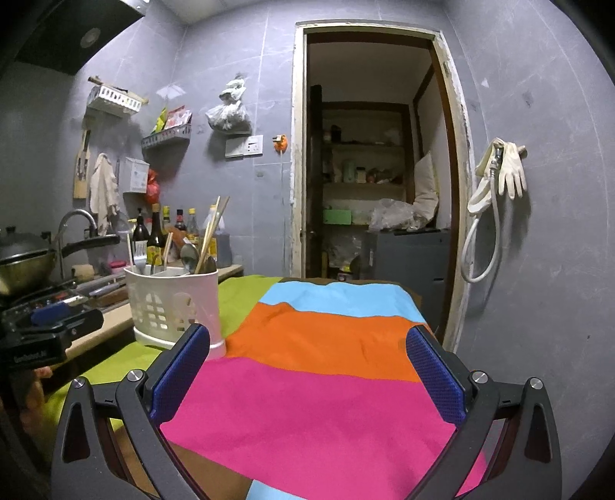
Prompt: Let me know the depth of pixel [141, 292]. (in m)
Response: 0.296

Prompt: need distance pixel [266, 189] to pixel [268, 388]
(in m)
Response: 0.803

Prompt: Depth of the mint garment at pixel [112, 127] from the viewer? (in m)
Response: not in the image

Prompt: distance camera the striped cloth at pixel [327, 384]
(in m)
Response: 0.259

